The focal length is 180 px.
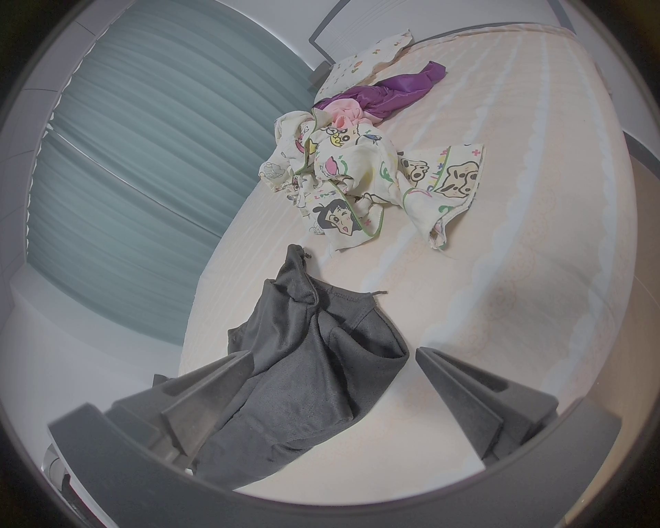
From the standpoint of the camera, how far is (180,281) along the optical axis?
1478mm

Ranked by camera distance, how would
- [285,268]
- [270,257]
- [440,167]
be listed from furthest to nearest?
[270,257] > [285,268] > [440,167]

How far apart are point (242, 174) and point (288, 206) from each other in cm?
127.2

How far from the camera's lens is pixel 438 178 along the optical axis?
150mm

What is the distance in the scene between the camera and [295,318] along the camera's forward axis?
174 mm

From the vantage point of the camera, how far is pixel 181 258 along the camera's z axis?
4.566 feet

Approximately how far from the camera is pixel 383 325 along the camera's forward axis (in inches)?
4.93

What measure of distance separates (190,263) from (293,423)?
187.4cm

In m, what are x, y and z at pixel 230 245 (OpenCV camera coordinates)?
(-0.441, -0.083, 0.733)

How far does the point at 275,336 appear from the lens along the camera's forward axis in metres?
0.178

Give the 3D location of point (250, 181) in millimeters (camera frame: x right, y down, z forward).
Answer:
(-679, -710, 1369)

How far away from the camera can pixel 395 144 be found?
224 mm

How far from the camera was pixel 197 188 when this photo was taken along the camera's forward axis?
1.197 meters

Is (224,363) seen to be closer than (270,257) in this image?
Yes

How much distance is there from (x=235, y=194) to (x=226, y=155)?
1.116 feet

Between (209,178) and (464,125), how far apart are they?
1.654 meters

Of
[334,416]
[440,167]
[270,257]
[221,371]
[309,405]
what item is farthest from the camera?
[270,257]

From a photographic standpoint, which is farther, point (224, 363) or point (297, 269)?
point (297, 269)

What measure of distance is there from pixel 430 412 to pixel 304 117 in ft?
1.259

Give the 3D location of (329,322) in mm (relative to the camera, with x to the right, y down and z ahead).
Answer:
(0, 49, 149)

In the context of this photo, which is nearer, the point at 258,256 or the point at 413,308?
the point at 413,308

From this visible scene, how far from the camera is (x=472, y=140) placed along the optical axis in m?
0.135

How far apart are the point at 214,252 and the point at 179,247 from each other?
1.924 feet
